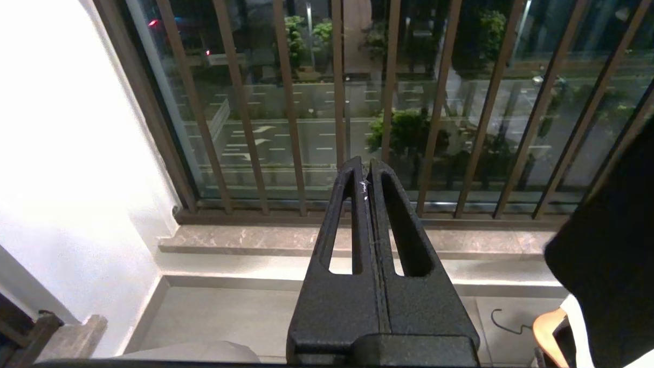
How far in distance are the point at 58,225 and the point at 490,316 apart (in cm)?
132.9

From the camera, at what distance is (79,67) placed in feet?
2.695

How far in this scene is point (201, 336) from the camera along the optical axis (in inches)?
47.13

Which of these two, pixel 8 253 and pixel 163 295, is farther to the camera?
pixel 163 295

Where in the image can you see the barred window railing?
(339, 94)

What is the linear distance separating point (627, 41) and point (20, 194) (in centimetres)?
138.6

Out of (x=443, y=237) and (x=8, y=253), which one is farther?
(x=443, y=237)

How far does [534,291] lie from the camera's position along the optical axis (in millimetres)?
1212

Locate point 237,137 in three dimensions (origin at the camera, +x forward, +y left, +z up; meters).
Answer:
(1.026, 0.258, 0.137)

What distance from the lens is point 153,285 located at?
4.165 feet

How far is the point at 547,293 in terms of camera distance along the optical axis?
121.6 centimetres

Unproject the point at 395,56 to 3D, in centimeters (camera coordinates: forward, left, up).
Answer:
(81.9, -16.1, 30.0)

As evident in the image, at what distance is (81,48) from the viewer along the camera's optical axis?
81.0 centimetres

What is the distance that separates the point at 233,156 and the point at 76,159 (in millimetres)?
397

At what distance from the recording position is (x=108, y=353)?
1.057m

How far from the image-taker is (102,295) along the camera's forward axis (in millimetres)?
1040

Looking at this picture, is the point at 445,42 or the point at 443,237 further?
the point at 443,237

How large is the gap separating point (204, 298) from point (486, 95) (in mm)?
1151
